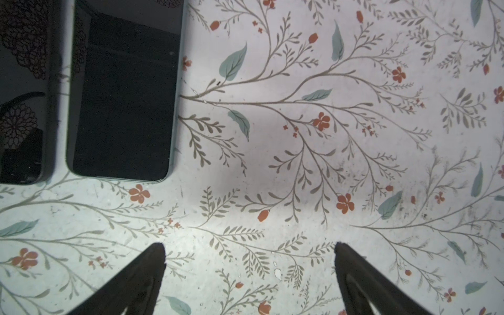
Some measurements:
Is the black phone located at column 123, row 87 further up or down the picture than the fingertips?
up
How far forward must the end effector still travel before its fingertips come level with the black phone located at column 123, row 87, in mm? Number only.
73
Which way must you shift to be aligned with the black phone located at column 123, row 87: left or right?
left
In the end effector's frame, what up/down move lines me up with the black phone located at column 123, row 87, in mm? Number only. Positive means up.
70
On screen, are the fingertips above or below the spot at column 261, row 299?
above
